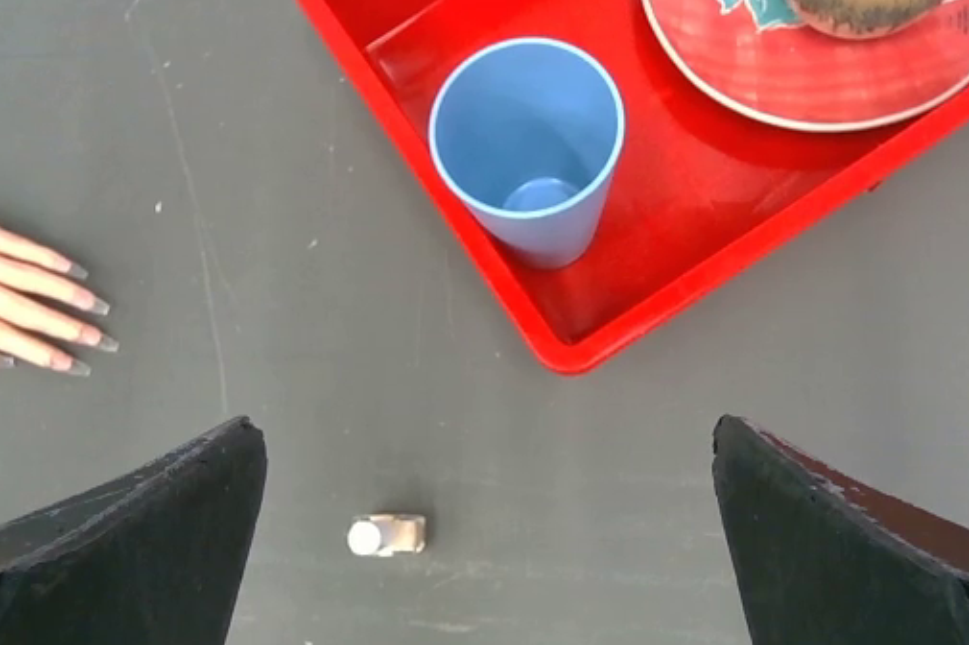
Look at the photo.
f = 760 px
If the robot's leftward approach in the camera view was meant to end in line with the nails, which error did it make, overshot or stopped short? stopped short
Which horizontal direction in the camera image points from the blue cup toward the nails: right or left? left
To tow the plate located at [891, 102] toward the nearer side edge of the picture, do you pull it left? no
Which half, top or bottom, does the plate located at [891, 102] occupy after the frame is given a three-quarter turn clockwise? top
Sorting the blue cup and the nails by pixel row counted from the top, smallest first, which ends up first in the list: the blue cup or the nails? the blue cup
